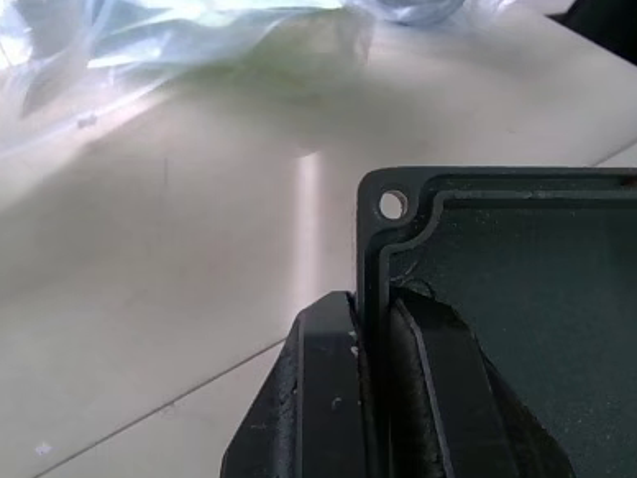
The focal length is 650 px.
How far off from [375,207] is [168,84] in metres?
0.361

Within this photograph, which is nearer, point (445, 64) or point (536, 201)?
point (536, 201)

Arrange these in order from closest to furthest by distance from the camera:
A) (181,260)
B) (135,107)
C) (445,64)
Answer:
1. (181,260)
2. (135,107)
3. (445,64)

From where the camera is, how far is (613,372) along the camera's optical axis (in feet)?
0.338

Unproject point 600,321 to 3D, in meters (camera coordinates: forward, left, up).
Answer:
(0.103, -0.045, -0.013)

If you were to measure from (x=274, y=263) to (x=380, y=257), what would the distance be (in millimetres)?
253

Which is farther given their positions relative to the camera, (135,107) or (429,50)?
(429,50)

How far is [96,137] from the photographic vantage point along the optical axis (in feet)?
1.278

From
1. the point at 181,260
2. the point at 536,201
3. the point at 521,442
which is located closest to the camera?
the point at 521,442

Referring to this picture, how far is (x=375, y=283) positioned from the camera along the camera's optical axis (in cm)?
9.1

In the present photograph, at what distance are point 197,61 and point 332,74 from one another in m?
0.093

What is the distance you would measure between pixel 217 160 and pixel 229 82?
8.1 cm

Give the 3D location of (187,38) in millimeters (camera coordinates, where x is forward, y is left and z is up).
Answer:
(402, 81, 124)

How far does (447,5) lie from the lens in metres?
0.472

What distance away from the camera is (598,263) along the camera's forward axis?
10.3cm

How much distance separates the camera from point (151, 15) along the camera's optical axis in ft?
1.252

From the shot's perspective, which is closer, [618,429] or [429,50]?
[618,429]

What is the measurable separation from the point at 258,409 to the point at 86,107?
352 mm

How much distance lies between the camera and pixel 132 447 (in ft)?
0.817

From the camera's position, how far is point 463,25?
1.786ft

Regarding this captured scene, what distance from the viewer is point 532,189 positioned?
0.307 feet

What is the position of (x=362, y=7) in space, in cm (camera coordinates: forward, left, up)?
(43.9, -2.9, 15.5)

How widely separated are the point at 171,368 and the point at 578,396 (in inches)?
8.25
